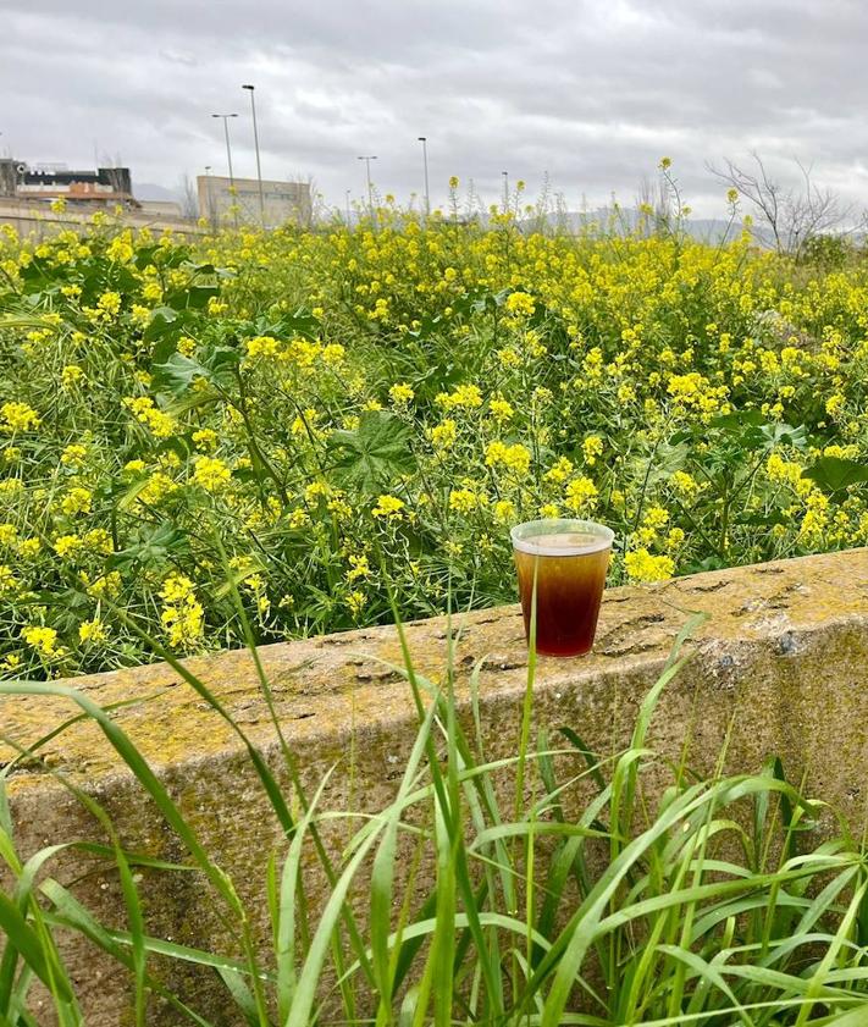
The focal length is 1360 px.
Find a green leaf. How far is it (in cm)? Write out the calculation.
Location: (372, 452)
Endpoints: (333, 471), (410, 434)
Size in pixels = sqrt((410 - 333)**2 + (471 - 434)**2) = 85 px
Real size ~ 10.2 cm
Distance from the camera = focal length * real size / size in pixels = 1360 * 10.2 / 85 = 163.2 cm
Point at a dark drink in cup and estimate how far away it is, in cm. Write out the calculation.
Location: (562, 580)
Endpoints: (560, 519), (563, 655)
Size in pixels = sqrt((563 - 560)**2 + (655 - 519)**2) = 136 px
Real size ~ 11.4 cm
Distance from the camera = focal length * real size / size in pixels = 1360 * 11.4 / 136 = 114.0 cm
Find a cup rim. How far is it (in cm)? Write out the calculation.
Location: (557, 529)
Endpoints: (509, 536), (614, 536)
Size in pixels = 614 - 509 = 105 px
Real size ~ 9.1 cm
Distance from the camera = focal length * real size / size in pixels = 1360 * 9.1 / 105 = 117.9 cm
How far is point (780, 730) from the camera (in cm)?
120.3
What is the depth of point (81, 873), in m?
1.049
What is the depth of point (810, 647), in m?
1.202
